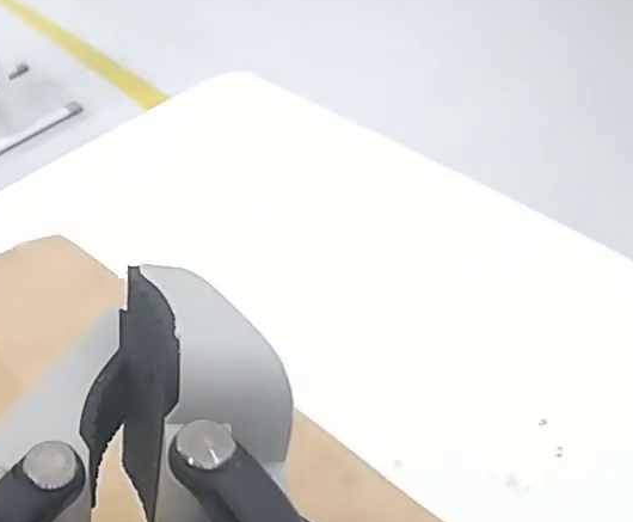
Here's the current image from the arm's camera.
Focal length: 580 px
[request] Does the point at x=406, y=96 sit beyond the 80 centimetres mark from the camera?
[reply] yes
[request] From the camera, how far is the point at x=81, y=112? I need it in centimeters. A rough figure will do. Just the number.
[reply] 204
[request] Which one is closer up, the point at x=520, y=66 or the point at x=602, y=392?
[reply] point at x=602, y=392
[request] How much distance separates the camera from the point at x=424, y=179? I need it in centimeters. A rough figure will do. Just the number.
[reply] 58
[request] Depth reading at the point at x=536, y=51? I need it in centimeters. A rough figure will do. Just the number.
[reply] 194
[request] Let me check the distance from the point at x=616, y=391 to the point at x=536, y=51. I need it in centimeters. A rough figure will do. Just the number.
[reply] 173
[request] i need the depth for the point at x=616, y=391
I need it in centimeters. A rough figure will do. Just the number.
[reply] 41
